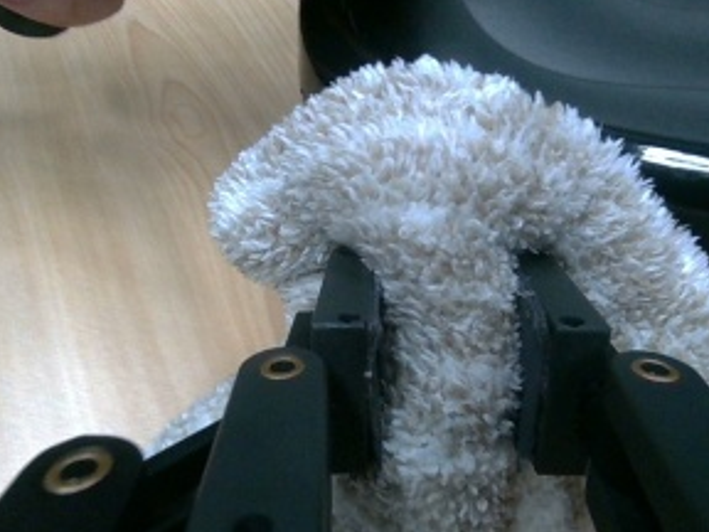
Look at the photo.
What distance is there between the spot at pixel (333, 365) and the spot at pixel (350, 520)?
[A] 1.0 inches [B] 0.5 inches [C] 0.1 inches [D] 0.2 inches
Answer:
A
What distance is there between the spot at pixel (616, 259) and the spot at pixel (28, 166)?
[A] 2.4 inches [B] 9.4 inches [C] 18.5 inches [D] 4.7 inches
Answer:
B
What distance is there between the spot at pixel (360, 508) and the spot at pixel (616, 277)?
[A] 0.9 inches [B] 2.3 inches [C] 1.4 inches
Answer:
B
